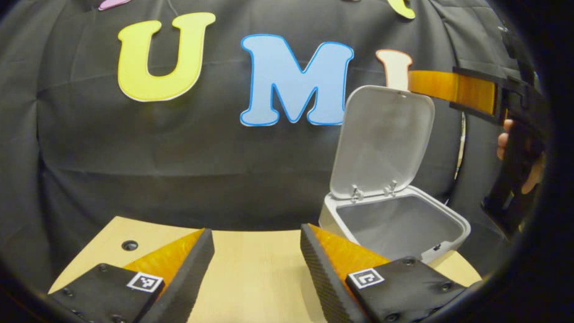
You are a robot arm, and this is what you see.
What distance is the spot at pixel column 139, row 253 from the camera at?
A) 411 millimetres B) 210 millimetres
A) 411 millimetres
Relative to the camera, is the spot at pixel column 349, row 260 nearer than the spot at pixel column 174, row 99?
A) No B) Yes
B) Yes
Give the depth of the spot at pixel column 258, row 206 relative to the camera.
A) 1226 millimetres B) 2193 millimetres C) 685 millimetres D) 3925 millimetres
C) 685 millimetres
